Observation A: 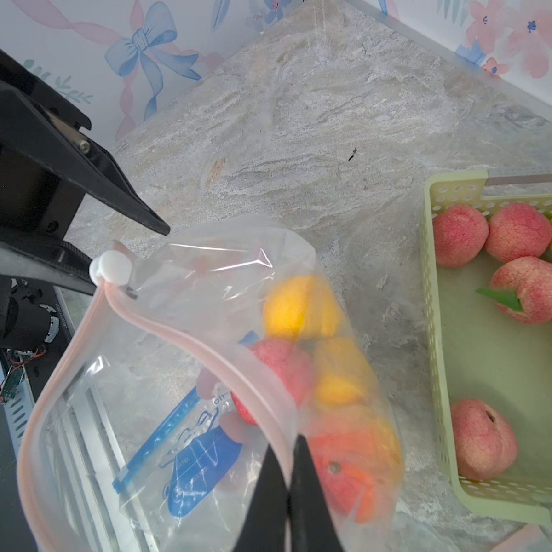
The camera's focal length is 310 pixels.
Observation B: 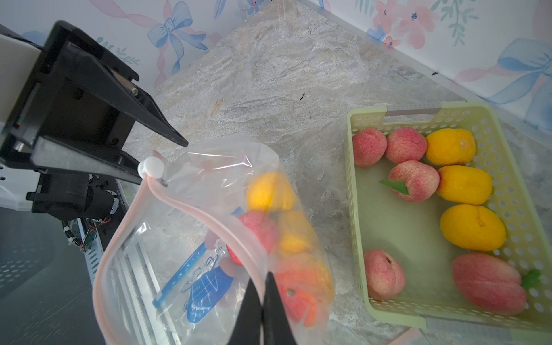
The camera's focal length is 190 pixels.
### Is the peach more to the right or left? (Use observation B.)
right

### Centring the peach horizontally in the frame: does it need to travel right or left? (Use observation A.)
left

